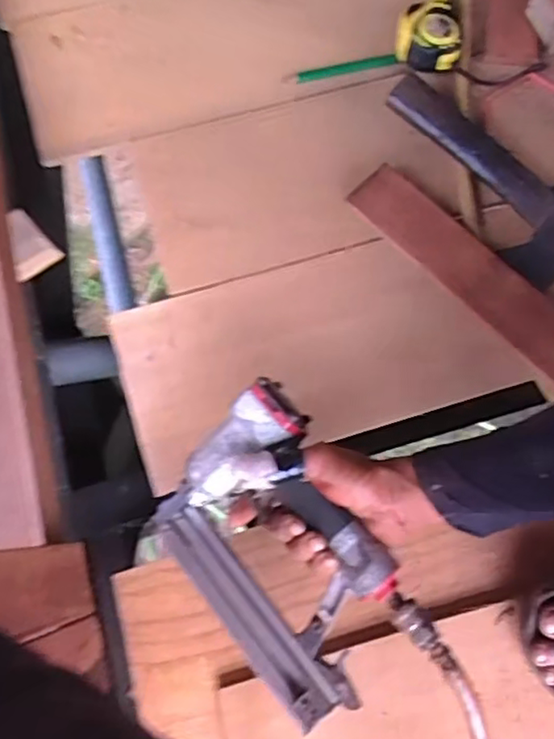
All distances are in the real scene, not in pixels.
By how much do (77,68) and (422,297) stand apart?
18.82 inches

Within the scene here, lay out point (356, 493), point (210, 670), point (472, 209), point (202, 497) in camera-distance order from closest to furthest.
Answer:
point (356, 493), point (202, 497), point (210, 670), point (472, 209)

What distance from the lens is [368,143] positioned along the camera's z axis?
702mm

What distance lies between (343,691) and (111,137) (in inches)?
23.88

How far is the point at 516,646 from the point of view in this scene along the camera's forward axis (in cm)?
56.4

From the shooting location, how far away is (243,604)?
1.732 feet

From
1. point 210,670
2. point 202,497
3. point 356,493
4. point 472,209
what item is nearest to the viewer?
point 356,493

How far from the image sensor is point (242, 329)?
0.660 meters

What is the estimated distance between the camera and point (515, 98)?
694 millimetres

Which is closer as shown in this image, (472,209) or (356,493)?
(356,493)

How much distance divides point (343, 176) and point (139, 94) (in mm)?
259

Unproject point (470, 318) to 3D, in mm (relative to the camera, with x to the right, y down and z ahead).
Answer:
(200, -53, 632)

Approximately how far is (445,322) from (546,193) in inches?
7.07

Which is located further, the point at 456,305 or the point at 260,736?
the point at 456,305

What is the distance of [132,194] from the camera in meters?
0.699

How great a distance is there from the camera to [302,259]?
671mm

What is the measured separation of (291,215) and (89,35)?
34.6cm

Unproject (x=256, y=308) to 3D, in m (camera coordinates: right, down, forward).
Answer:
(-0.021, -0.065, 0.665)

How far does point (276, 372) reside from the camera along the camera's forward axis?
650mm

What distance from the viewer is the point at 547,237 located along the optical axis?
633 mm

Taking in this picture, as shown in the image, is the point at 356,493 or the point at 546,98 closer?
the point at 356,493

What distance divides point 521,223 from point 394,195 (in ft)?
0.459

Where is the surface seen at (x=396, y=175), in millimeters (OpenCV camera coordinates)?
(129, -210, 660)
